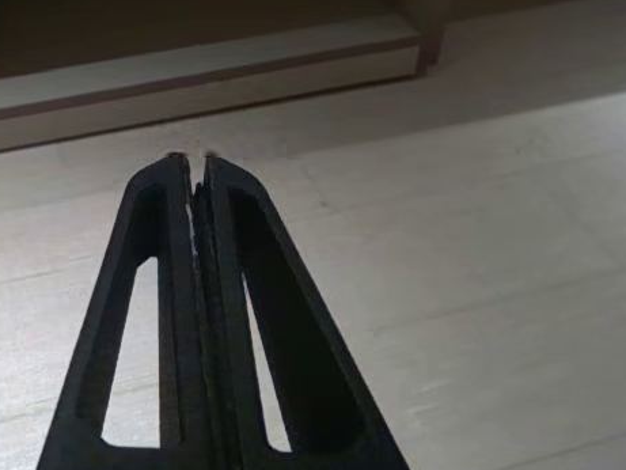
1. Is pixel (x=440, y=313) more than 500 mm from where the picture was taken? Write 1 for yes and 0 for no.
1
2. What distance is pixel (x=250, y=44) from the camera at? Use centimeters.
131.3
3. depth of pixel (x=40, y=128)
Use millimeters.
1170
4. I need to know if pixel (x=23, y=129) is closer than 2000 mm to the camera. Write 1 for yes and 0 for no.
1
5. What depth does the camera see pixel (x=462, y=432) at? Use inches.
37.0
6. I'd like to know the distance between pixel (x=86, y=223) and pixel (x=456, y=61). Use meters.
0.687
